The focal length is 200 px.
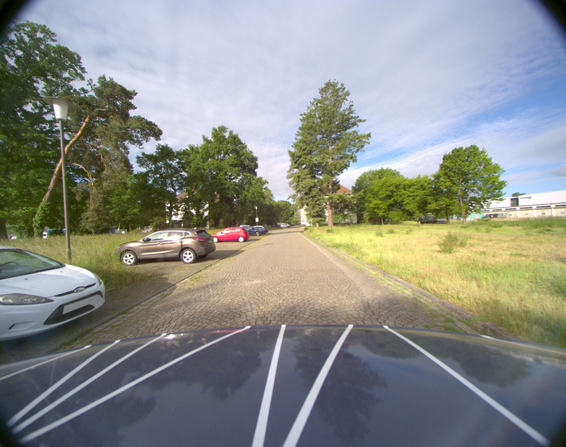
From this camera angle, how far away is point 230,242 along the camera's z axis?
20.2 m

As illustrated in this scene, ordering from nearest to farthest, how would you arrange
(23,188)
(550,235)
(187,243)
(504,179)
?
(187,243)
(550,235)
(23,188)
(504,179)

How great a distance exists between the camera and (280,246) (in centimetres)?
1439

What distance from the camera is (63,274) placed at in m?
3.96

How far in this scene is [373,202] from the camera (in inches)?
1787

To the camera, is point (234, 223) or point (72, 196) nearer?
point (72, 196)

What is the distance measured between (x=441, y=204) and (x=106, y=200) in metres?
46.4

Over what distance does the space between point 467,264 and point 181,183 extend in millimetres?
45362

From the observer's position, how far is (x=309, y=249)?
1204 cm

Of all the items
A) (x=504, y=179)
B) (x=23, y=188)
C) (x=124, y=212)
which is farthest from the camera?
(x=124, y=212)

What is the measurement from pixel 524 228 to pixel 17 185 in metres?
49.8

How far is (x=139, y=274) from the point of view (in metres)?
6.60

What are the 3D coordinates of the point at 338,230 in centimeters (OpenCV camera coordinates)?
(724, 68, 2636)

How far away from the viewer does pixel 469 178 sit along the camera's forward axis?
87.8 feet

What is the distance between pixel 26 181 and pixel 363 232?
120 ft

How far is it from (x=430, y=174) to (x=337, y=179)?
17.8m

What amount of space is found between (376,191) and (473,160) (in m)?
19.5

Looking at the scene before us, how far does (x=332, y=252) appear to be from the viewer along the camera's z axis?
1097 centimetres

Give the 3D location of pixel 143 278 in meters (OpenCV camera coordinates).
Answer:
(-4.64, 1.73, 6.54)

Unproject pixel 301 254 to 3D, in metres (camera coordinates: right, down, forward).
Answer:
(0.92, 1.50, 10.38)

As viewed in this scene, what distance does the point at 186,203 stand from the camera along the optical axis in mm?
38647

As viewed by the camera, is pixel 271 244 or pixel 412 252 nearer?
pixel 412 252

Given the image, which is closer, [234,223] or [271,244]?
[271,244]
